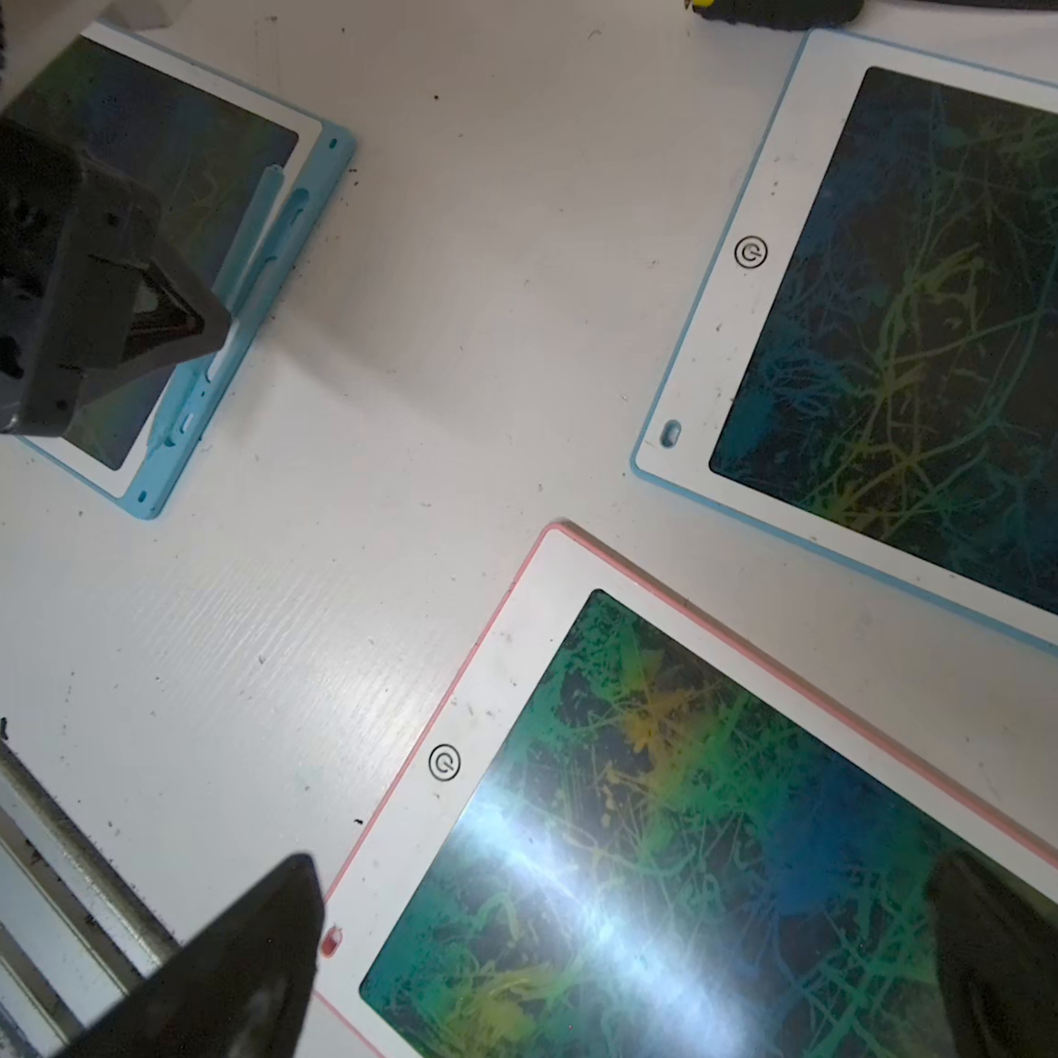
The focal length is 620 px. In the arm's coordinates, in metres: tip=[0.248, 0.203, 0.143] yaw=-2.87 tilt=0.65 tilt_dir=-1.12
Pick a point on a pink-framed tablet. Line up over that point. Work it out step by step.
Pink-framed tablet: pixel (631, 907)
Where the gripper would land: (661, 767)
Offset right in the picture: about -0.011 m
Offset up in the picture: about -0.045 m
Picture right, in the arm's axes = (cos(yaw), sin(yaw)) = (cos(-2.87), sin(-2.87)) = (-0.963, -0.268)
Picture up, in the arm's axes = (-sin(yaw), cos(yaw)) = (0.268, -0.963)
Move = offset right * picture right + offset up * picture up = -0.011 * (-0.963, -0.268) + (-0.045) * (0.268, -0.963) = (-0.001, 0.046) m
Goal = tip + move = (0.248, 0.203) + (-0.001, 0.046) = (0.247, 0.249) m
Length of the move = sqrt((-0.001)^2 + 0.046^2) = 0.046 m
Lined up before the move (within 0.02 m)? 0.046 >= 0.02, so no
